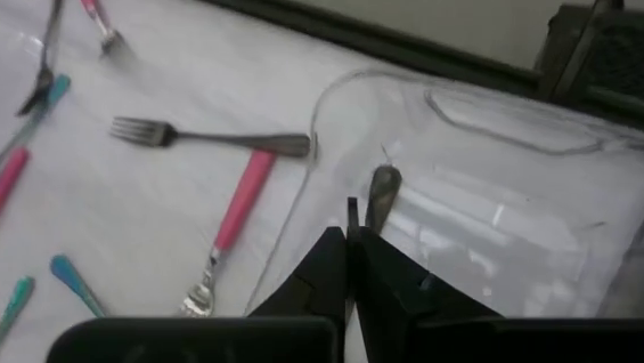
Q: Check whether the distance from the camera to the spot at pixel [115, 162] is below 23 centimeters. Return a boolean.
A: false
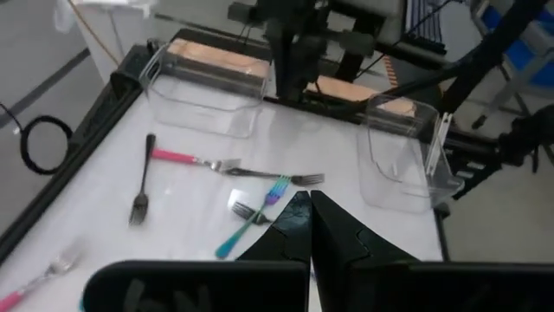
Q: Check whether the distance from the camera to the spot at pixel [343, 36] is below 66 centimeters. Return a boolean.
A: true
